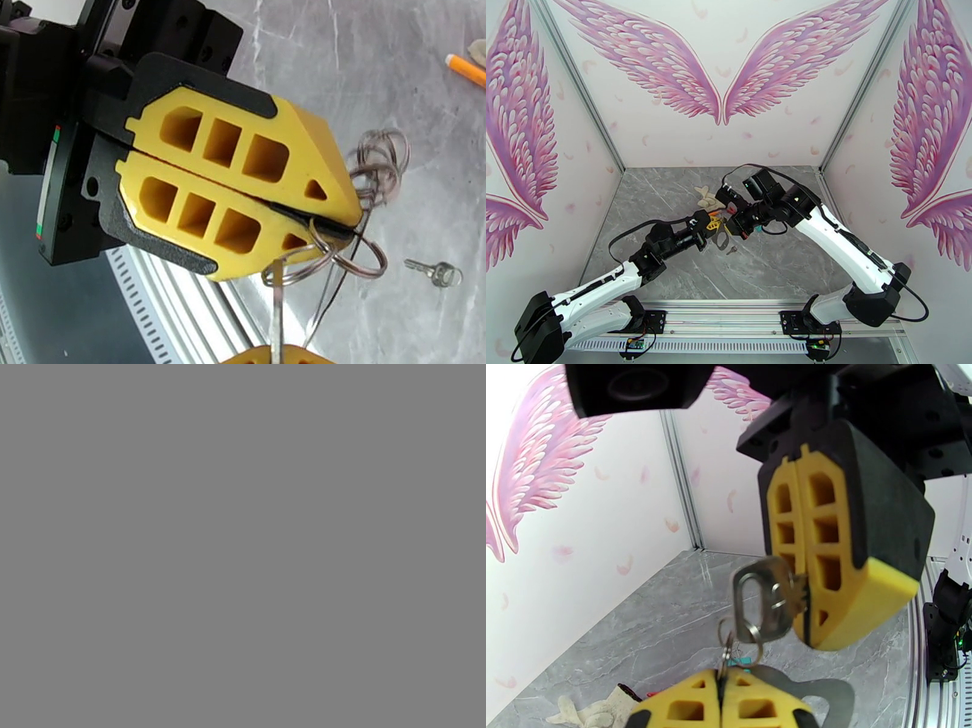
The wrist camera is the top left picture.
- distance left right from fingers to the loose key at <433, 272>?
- 15.5 cm right
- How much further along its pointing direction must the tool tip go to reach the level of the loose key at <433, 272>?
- 19.8 cm
